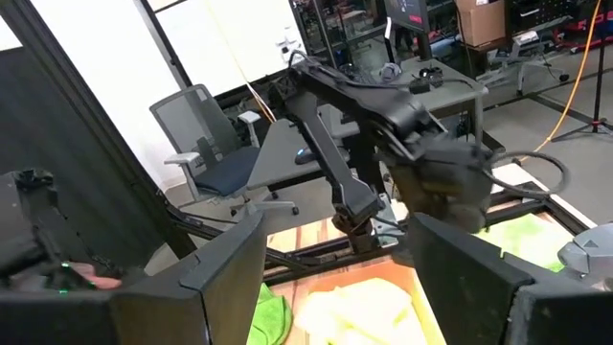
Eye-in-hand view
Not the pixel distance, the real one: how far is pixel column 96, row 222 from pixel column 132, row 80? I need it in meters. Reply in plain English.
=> Just about 1.38m.
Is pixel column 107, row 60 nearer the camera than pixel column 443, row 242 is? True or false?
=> false
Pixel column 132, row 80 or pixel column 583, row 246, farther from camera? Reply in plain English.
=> That would be pixel column 132, row 80.
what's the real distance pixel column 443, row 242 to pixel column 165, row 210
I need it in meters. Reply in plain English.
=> Straight line: 0.61m.
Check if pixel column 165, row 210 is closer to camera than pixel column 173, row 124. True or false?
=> true
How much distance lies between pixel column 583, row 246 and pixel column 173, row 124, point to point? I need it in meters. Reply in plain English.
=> They're about 2.44m apart.
